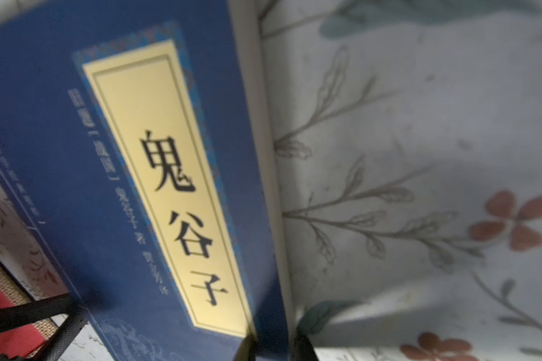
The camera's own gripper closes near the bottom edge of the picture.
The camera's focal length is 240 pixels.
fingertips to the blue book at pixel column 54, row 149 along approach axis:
2cm
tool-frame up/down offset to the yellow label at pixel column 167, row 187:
6cm up
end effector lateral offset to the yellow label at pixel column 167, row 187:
3cm to the left
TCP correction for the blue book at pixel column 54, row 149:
8cm to the left, 7cm up
